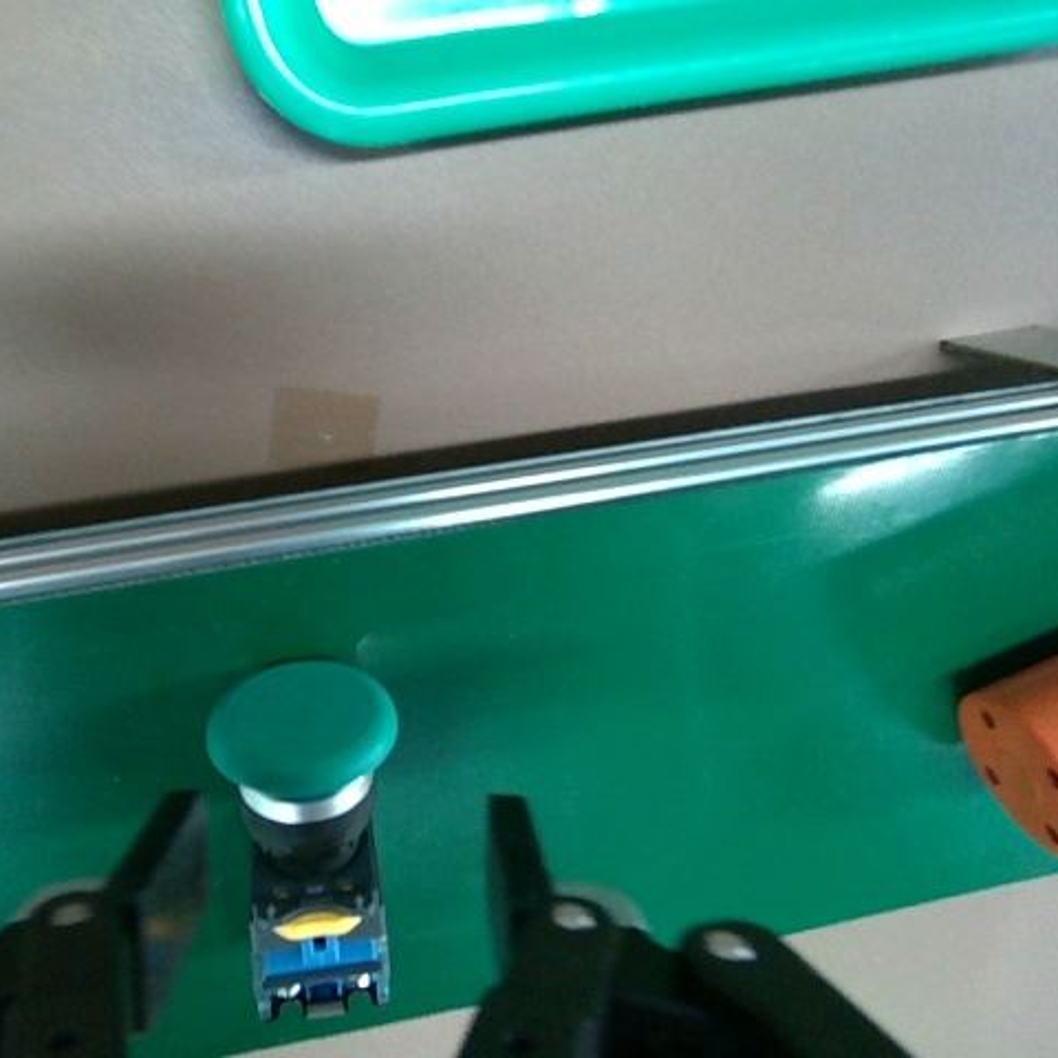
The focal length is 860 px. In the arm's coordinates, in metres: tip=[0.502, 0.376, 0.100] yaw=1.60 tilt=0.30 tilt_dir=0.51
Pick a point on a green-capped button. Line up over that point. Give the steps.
Green-capped button: pixel (298, 728)
Where the gripper would land: (348, 810)
Gap right in the picture ≈ -0.009 m
Gap up in the picture ≈ 0.015 m
Picture right, in the arm's axes = (cos(yaw), sin(yaw)) = (cos(1.60), sin(1.60)) = (-0.029, 1.000)
Picture up, in the arm's axes = (-sin(yaw), cos(yaw)) = (-1.000, -0.029)
Move = gap right * picture right + gap up * picture up = -0.009 * (-0.029, 1.000) + 0.015 * (-1.000, -0.029) = (-0.015, -0.009) m
New position = tip + move = (0.502, 0.376) + (-0.015, -0.009) = (0.487, 0.367) m
Length of the move = sqrt((-0.015)^2 + (-0.009)^2) = 0.017 m
Lined up already (within 0.02 m)? 0.017 < 0.02, so yes
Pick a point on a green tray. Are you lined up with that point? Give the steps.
Green tray: pixel (362, 71)
Where the gripper would land: (348, 810)
Gap right in the picture ≈ 0.015 m
Gap up in the picture ≈ 0.143 m
Picture right, in the arm's axes = (cos(yaw), sin(yaw)) = (cos(1.60), sin(1.60)) = (-0.029, 1.000)
Picture up, in the arm's axes = (-sin(yaw), cos(yaw)) = (-1.000, -0.029)
Move = gap right * picture right + gap up * picture up = 0.015 * (-0.029, 1.000) + 0.143 * (-1.000, -0.029) = (-0.143, 0.011) m
New position = tip + move = (0.502, 0.376) + (-0.143, 0.011) = (0.359, 0.387) m
Length of the move = sqrt((-0.143)^2 + 0.011^2) = 0.143 m
Lined up (within 0.02 m)? 0.143 >= 0.02, so no
